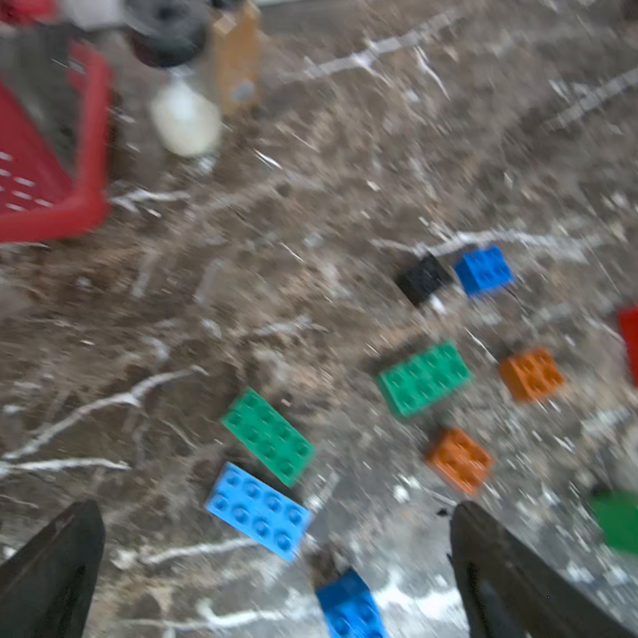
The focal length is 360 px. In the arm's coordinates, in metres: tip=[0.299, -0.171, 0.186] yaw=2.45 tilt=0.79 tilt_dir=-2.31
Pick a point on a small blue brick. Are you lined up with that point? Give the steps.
Small blue brick: pixel (253, 508)
Where the gripper would land if lowered straight down: (258, 471)
Gap right in the image ≈ -0.004 m
Gap up in the image ≈ -0.020 m
Image right, in the arm's axes = (cos(yaw), sin(yaw)) = (cos(2.45), sin(2.45)) = (-0.770, 0.638)
Image up, in the arm's axes = (-sin(yaw), cos(yaw)) = (-0.638, -0.770)
Move = gap right × image right + gap up × image up = -0.004 × (-0.770, 0.638) + (-0.020) × (-0.638, -0.770) = (0.016, 0.013) m
New position = tip + move = (0.299, -0.171) + (0.016, 0.013) = (0.315, -0.158) m
Distance to move = √(0.016² + 0.013²) = 0.021 m
Lined up (within 0.02 m)? 0.021 ≥ 0.02, so no
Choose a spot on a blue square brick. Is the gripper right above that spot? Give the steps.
Blue square brick: pixel (352, 616)
Where the gripper would land if lowered straight down: (258, 471)
Gap right in the image ≈ 0.055 m
Gap up in the image ≈ -0.073 m
Image right, in the arm's axes = (cos(yaw), sin(yaw)) = (cos(2.45), sin(2.45)) = (-0.770, 0.638)
Image up, in the arm's axes = (-sin(yaw), cos(yaw)) = (-0.638, -0.770)
Move = gap right × image right + gap up × image up = 0.055 × (-0.770, 0.638) + (-0.073) × (-0.638, -0.770) = (0.004, 0.091) m
New position = tip + move = (0.299, -0.171) + (0.004, 0.091) = (0.303, -0.080) m
Distance to move = √(0.004² + 0.091²) = 0.091 m
Lined up (within 0.02 m)? 0.091 ≥ 0.02, so no
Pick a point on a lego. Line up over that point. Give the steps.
Lego: pixel (257, 424)
Where the gripper would land if lowered straight down: (258, 471)
Gap right in the image ≈ -0.003 m
Gap up in the image ≈ 0.032 m
Image right, in the arm's axes = (cos(yaw), sin(yaw)) = (cos(2.45), sin(2.45)) = (-0.770, 0.638)
Image up, in the arm's axes = (-sin(yaw), cos(yaw)) = (-0.638, -0.770)
Move = gap right × image right + gap up × image up = -0.003 × (-0.770, 0.638) + 0.032 × (-0.638, -0.770) = (-0.018, -0.027) m
New position = tip + move = (0.299, -0.171) + (-0.018, -0.027) = (0.281, -0.198) m
Distance to move = √((-0.018)² + (-0.027)²) = 0.032 m
Lined up to begin with (within 0.02 m)? 0.032 ≥ 0.02, so no
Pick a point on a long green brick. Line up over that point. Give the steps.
Long green brick: pixel (434, 373)
Where the gripper would land if lowered straight down: (258, 471)
Gap right in the image ≈ 0.133 m
Gap up in the image ≈ 0.067 m
Image right, in the arm's axes = (cos(yaw), sin(yaw)) = (cos(2.45), sin(2.45)) = (-0.770, 0.638)
Image up, in the arm's axes = (-sin(yaw), cos(yaw)) = (-0.638, -0.770)
Move = gap right × image right + gap up × image up = 0.133 × (-0.770, 0.638) + 0.067 × (-0.638, -0.770) = (-0.145, 0.033) m
New position = tip + move = (0.299, -0.171) + (-0.145, 0.033) = (0.154, -0.138) m
Distance to move = √((-0.145)² + 0.033²) = 0.149 m
Lined up to begin with (within 0.02 m)? 0.149 ≥ 0.02, so no
